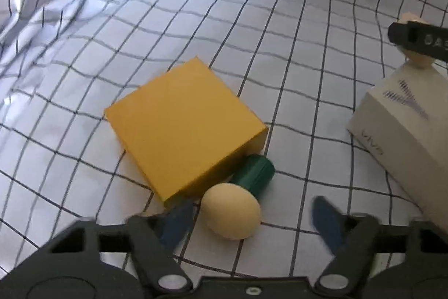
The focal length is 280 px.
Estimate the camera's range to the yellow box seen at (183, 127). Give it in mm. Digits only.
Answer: 172
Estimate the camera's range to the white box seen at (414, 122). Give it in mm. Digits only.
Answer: 170
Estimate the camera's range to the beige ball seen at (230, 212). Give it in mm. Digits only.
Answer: 153
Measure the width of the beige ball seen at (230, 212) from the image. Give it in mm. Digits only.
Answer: 37
